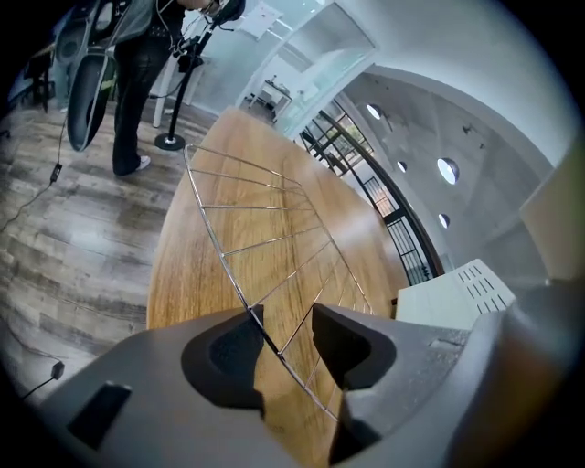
### Who's farther from the camera here, pixel (239, 154) or pixel (388, 277)?
[A] pixel (388, 277) [B] pixel (239, 154)
A

### Who's farther from the camera here, pixel (258, 298) or pixel (173, 287)?
[A] pixel (258, 298) [B] pixel (173, 287)
A

### Who's farther from the camera here, pixel (261, 154) or pixel (326, 341)?
[A] pixel (326, 341) [B] pixel (261, 154)
B

